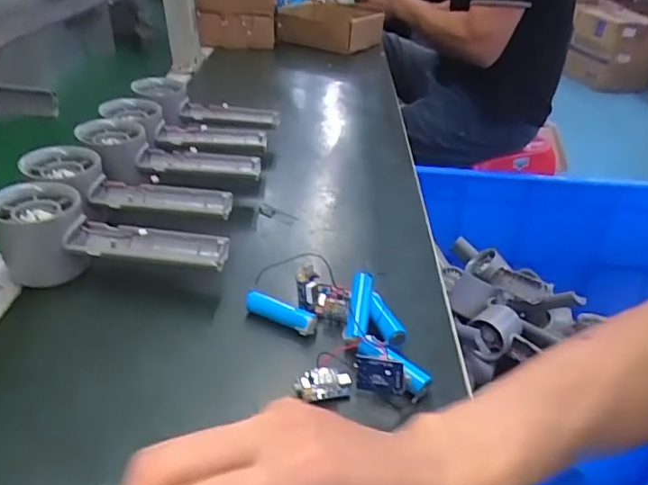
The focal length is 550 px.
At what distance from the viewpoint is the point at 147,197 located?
0.454 m

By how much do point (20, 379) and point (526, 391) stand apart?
28.9 cm

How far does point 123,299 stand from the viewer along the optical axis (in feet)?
1.270

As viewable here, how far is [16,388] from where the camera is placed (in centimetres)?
32.7

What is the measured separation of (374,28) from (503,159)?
0.482 metres

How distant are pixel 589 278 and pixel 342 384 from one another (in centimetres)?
76.4

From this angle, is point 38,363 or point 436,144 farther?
point 436,144

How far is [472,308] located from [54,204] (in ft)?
1.705

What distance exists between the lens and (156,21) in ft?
2.866

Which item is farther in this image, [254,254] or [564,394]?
[254,254]

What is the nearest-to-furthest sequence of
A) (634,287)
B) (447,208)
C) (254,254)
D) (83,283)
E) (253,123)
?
(83,283)
(254,254)
(253,123)
(447,208)
(634,287)

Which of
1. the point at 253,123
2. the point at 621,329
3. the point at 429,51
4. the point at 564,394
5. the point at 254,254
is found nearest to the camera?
the point at 564,394

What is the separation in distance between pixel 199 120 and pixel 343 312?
1.046 ft

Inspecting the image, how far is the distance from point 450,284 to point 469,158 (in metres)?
0.619

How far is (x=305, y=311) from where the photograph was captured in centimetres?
36.5

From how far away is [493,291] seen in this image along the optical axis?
74.2 centimetres

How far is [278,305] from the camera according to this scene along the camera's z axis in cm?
37.1

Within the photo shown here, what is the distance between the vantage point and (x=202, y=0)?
1.038 metres

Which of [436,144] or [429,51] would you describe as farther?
[429,51]

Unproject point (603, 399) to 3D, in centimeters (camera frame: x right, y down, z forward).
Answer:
(14.3, 8.1, 27.4)

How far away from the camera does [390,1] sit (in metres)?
1.210

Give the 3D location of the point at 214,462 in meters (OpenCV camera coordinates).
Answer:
(-0.035, 0.072, 0.179)

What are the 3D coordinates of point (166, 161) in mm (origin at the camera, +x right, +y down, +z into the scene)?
(-143, -74, 504)
